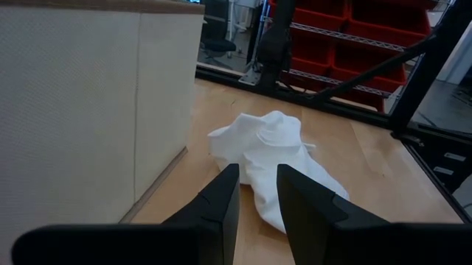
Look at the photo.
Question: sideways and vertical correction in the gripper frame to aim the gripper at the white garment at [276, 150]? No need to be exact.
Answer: 4cm to the right, then 7cm down.

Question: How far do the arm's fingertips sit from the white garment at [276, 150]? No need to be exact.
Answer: Roughly 20cm.

